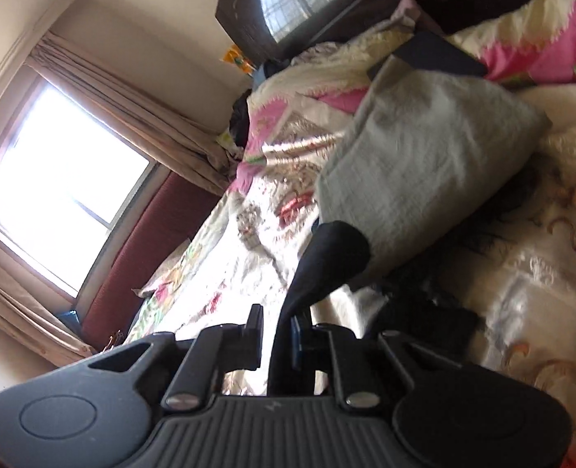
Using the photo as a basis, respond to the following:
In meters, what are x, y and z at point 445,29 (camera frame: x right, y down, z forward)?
(0.332, -0.422, 0.468)

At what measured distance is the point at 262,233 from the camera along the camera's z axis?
0.632 m

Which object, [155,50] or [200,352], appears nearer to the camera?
[200,352]

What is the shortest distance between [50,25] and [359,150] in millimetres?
2758

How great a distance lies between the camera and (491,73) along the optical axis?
0.279m

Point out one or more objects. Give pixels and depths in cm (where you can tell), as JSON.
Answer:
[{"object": "dark wooden headboard", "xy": [285, 4], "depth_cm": 79.6}, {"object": "curtained window", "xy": [59, 197]}]

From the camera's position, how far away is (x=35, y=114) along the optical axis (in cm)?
177.0

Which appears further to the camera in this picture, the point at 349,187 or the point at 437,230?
the point at 349,187

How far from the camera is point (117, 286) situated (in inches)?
80.22

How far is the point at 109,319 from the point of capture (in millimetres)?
2036

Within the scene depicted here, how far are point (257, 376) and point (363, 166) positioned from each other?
27.2 cm

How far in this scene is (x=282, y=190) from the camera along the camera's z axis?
0.659m

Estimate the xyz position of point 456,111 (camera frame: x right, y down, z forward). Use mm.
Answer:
(140, -100, 210)

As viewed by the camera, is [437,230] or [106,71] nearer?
[437,230]

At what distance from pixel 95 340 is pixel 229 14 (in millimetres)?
2429

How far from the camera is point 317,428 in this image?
0.161ft

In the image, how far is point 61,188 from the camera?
201.3 cm

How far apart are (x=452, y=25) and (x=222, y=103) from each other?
1.939 metres
